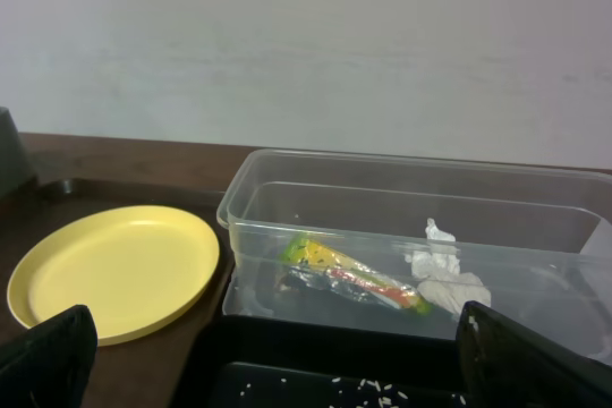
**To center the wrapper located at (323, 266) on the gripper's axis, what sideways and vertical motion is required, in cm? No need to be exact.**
To center the wrapper located at (323, 266) on the tool axis, the gripper moves 4 centimetres right and 9 centimetres down.

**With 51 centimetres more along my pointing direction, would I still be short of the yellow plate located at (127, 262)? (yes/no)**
No

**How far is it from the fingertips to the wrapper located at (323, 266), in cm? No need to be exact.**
The distance separating the wrapper located at (323, 266) from the fingertips is 19 centimetres.

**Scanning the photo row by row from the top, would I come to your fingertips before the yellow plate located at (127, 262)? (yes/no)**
No.

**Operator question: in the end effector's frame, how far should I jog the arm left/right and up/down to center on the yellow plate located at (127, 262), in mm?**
Aligning the claw with the yellow plate located at (127, 262) in the end effector's frame takes 142 millimetres left and 135 millimetres down.

